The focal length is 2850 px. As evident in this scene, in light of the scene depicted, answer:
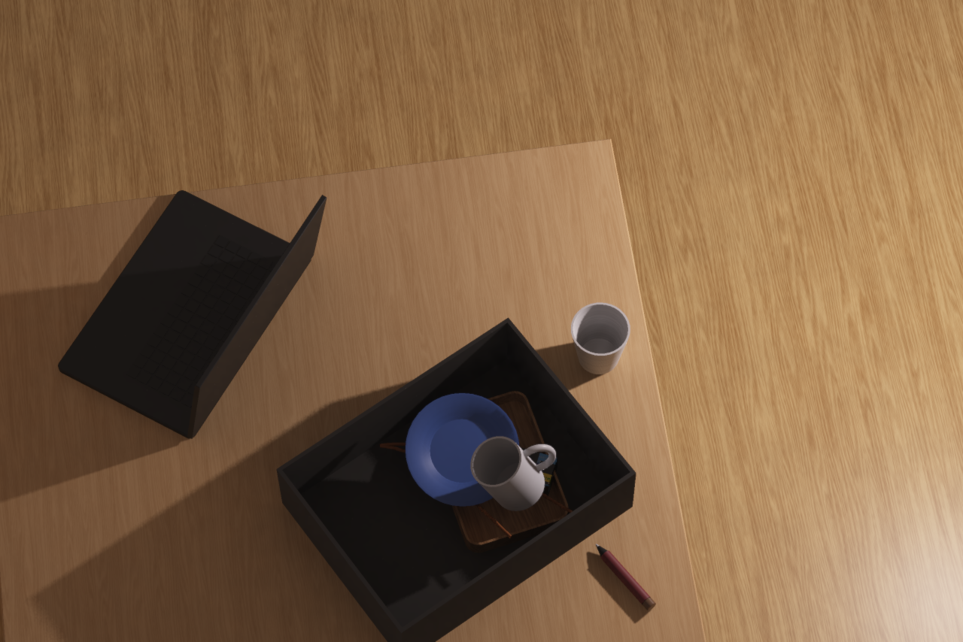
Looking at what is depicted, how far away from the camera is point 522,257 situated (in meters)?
4.245

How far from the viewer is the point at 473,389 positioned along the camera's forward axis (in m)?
4.144

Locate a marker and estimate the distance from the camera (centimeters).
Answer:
(626, 578), 399.7 centimeters

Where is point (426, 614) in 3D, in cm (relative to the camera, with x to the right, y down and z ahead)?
(-7.5, 39.8, 386.3)

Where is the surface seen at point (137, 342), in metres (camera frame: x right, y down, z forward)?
(-0.504, 0.031, 4.171)

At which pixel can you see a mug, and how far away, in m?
[510,471], 4.008 m

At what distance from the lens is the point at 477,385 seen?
13.606 feet

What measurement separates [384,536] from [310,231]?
44.8 centimetres

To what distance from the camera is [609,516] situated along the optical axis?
4.030 m

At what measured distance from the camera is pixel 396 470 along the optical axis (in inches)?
160.91

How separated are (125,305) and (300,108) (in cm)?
100.2

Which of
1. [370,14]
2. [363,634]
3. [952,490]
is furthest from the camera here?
[370,14]

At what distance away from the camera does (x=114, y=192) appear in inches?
198.30

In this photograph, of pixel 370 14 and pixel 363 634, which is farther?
pixel 370 14

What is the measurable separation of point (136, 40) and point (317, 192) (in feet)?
3.318

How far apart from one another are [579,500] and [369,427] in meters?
0.317

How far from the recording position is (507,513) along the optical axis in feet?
13.295

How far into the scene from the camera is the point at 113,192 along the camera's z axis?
5037 mm
